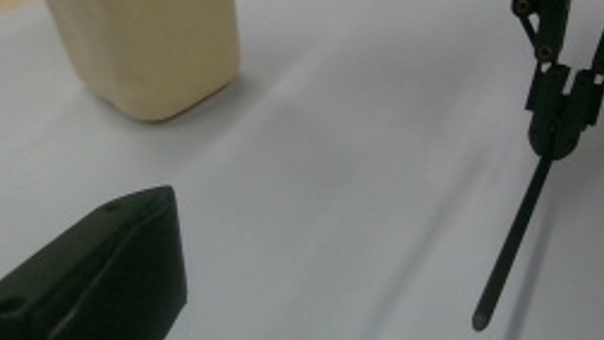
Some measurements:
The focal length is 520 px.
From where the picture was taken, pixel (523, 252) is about 0.26 meters away.
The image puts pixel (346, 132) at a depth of 0.32 meters.
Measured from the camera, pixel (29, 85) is 0.36 meters away.
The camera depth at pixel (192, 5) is 0.29 meters.
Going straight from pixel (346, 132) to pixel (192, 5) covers 0.11 meters.
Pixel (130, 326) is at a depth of 0.08 meters.
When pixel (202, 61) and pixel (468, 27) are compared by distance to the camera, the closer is pixel (202, 61).
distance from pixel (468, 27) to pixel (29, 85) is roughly 0.32 meters
